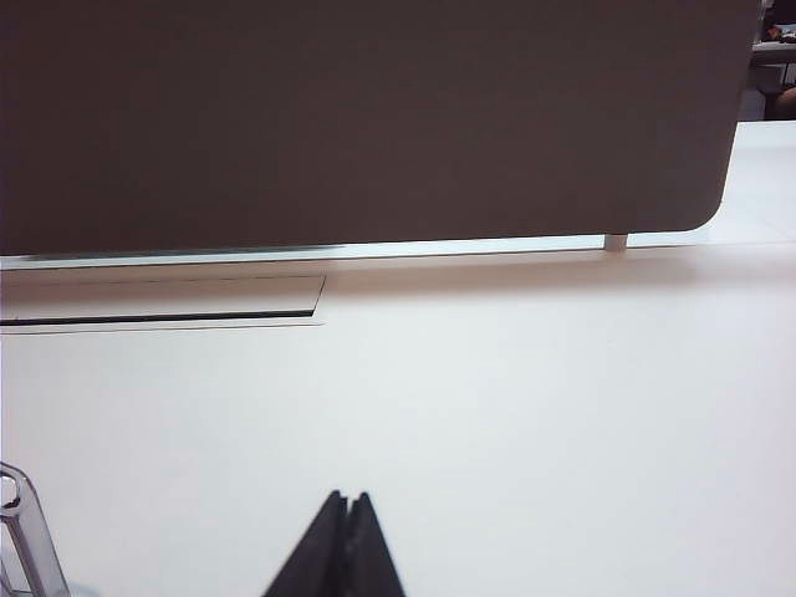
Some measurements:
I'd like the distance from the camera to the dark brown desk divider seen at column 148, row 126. 56.8 centimeters
